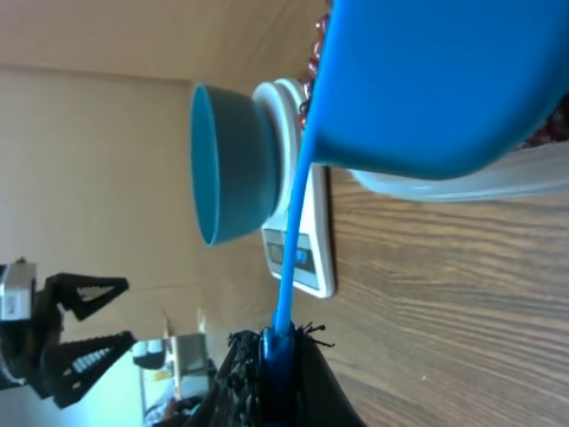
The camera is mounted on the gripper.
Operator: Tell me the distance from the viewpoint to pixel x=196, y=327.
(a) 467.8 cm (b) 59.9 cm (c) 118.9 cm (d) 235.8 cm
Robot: (c)
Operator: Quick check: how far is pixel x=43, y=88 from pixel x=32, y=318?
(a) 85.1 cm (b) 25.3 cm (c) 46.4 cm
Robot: (a)
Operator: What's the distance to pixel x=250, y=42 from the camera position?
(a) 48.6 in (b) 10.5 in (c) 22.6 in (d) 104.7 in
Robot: (c)
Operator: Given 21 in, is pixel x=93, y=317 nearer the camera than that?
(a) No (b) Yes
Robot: (a)
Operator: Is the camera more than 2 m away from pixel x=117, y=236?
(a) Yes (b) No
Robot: (b)
